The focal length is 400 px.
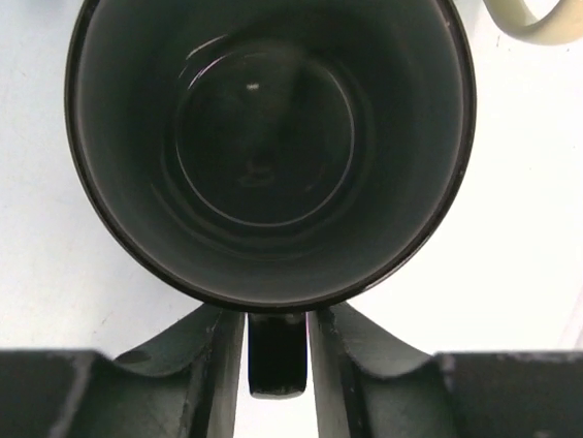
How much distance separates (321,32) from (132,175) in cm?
7.1

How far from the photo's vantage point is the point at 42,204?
0.548 feet

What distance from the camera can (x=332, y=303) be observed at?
0.10 meters

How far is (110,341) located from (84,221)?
0.06 meters

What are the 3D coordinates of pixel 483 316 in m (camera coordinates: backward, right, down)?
(-0.194, 0.092, 0.047)

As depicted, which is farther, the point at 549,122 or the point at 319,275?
the point at 549,122

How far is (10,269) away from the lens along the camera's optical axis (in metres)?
0.17

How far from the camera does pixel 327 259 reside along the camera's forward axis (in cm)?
11.5

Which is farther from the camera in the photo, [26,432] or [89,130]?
[89,130]

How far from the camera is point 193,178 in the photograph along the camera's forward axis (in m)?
0.14

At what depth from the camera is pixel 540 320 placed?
0.646ft

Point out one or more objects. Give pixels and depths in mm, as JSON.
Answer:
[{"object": "black mug", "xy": [266, 147], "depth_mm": 143}]

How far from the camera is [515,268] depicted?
19.2 cm

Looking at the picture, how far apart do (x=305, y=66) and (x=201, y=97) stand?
0.04m

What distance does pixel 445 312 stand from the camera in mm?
191

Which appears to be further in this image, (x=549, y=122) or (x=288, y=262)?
(x=549, y=122)

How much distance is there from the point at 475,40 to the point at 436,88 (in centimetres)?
9.3

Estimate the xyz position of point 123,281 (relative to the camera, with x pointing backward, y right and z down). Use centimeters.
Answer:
(-17.5, -7.4, 2.8)
